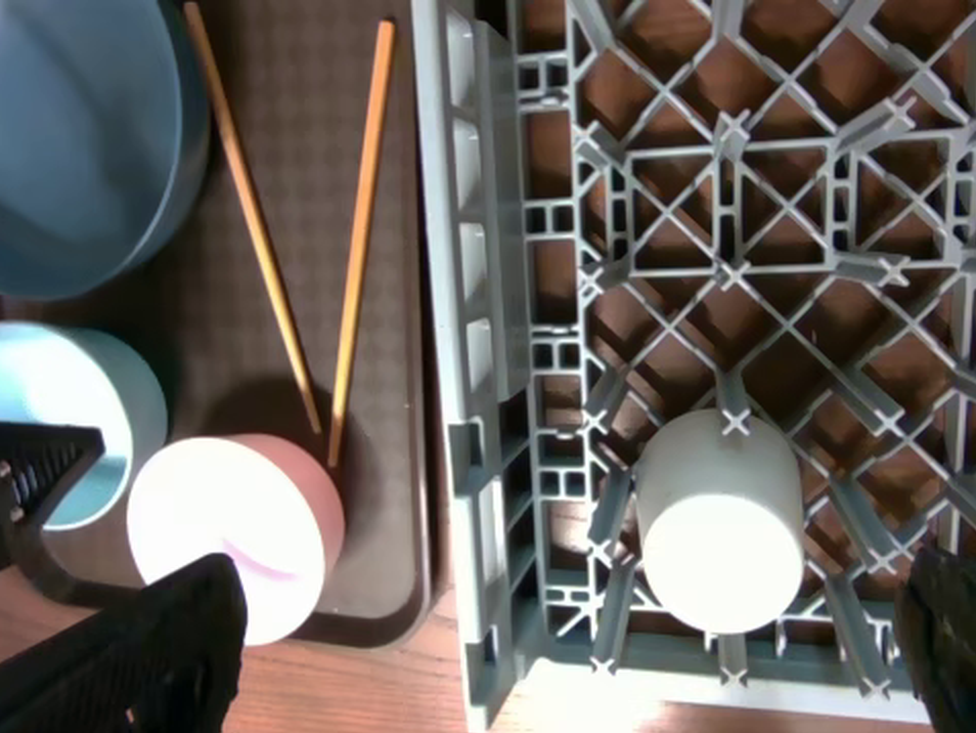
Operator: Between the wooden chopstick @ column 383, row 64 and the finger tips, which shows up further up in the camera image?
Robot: The wooden chopstick @ column 383, row 64
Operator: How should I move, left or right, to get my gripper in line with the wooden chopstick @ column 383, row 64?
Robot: left
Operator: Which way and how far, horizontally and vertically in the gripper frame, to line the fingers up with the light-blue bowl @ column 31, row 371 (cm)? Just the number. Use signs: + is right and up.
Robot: (-32.0, -9.6)
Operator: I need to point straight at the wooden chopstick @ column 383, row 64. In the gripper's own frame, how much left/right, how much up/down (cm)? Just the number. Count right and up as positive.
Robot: (-9.2, 7.1)
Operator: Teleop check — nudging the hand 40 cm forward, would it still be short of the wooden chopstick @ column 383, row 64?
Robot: No
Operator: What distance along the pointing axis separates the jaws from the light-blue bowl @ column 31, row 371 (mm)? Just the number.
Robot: 284
